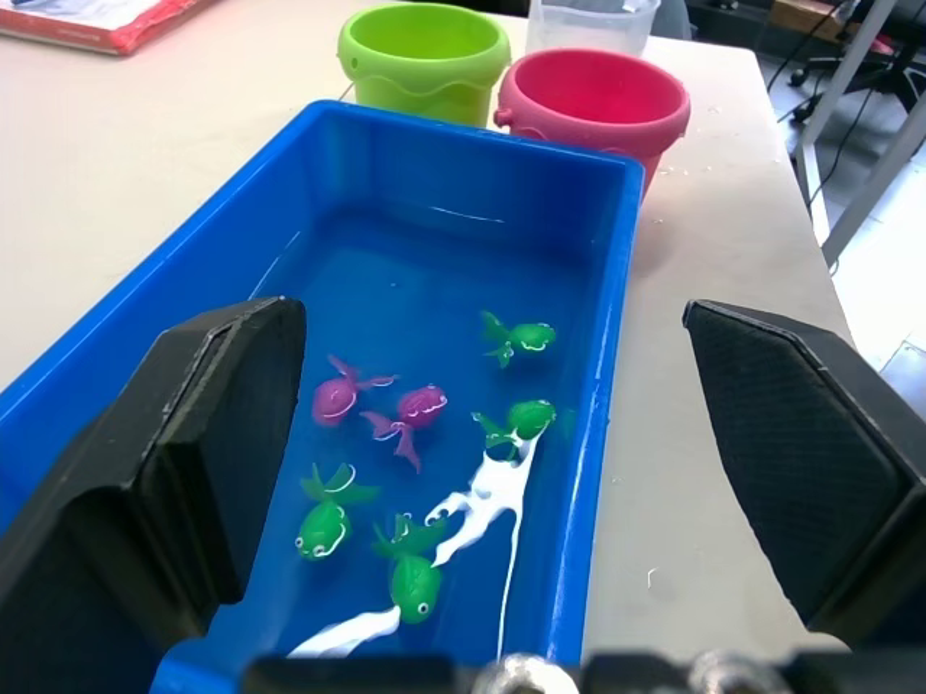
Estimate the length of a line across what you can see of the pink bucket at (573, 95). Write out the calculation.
True size: about 10.7 cm
Opposite edges: (510, 70), (678, 137)
Size in the image = sqrt((678 - 510)^2 + (137 - 70)^2) = 181 px
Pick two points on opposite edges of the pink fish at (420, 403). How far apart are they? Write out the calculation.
True size: about 2.8 cm
Opposite edges: (396, 434), (434, 386)
Size in the image = sqrt((434 - 396)^2 + (434 - 386)^2) = 61 px
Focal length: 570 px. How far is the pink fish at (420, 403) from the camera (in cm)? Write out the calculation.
Depth = focal length * true size / size in the image = 570 * 2.8 / 61 = 26.2 cm
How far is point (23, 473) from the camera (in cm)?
18.4
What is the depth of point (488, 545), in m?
0.22
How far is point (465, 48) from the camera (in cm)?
42.2
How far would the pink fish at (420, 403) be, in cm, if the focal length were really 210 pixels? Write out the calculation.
Depth = focal length * true size / size in the image = 210 * 2.8 / 61 = 9.6 cm
